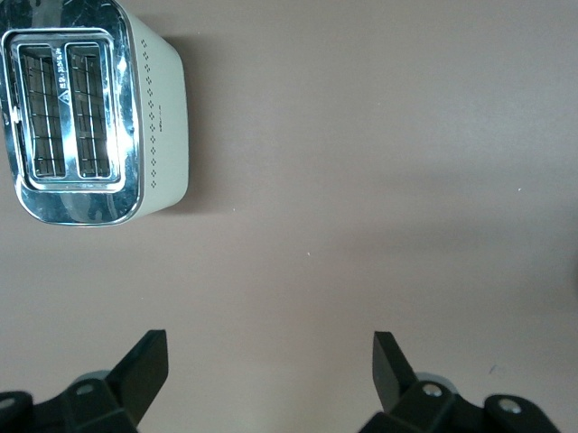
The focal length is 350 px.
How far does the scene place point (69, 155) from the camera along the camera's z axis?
398 mm

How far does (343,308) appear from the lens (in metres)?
0.59

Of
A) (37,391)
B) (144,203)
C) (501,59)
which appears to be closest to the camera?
(144,203)

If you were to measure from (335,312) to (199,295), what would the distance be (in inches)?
9.16

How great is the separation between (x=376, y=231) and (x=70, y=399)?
501mm

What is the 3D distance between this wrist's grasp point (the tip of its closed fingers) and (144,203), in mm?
301

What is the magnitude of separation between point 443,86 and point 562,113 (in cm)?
18.0

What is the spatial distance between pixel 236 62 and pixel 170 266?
13.55 inches

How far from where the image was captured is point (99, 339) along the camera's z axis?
61.8cm

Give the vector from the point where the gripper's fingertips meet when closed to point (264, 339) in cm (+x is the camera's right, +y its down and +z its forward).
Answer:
(-3.7, 14.4, 43.9)

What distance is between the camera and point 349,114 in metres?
0.53

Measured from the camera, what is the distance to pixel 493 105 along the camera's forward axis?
0.52 meters

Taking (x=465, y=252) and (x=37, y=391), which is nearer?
(x=465, y=252)

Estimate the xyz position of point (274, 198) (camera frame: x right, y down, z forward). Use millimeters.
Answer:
(-28, -34, 559)

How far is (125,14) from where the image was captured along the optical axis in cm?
36.5

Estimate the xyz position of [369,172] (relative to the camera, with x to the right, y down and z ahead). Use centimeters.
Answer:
(12.1, -7.4, 54.4)

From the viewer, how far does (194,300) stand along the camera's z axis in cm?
59.6

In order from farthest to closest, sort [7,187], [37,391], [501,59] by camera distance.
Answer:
1. [37,391]
2. [7,187]
3. [501,59]

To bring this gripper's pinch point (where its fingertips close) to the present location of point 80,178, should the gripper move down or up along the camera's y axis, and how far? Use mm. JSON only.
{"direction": "up", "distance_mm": 110}

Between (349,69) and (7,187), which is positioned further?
(7,187)

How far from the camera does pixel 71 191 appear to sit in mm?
394

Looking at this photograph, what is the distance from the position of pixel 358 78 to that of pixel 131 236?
0.44m

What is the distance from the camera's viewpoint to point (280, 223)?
565 mm

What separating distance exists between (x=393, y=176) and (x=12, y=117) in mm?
497

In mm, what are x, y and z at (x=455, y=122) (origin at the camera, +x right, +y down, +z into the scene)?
(247, -148, 526)

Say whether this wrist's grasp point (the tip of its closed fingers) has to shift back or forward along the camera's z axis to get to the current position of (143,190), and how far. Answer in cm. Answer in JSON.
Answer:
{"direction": "forward", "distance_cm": 23.1}

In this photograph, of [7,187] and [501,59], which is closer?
[501,59]
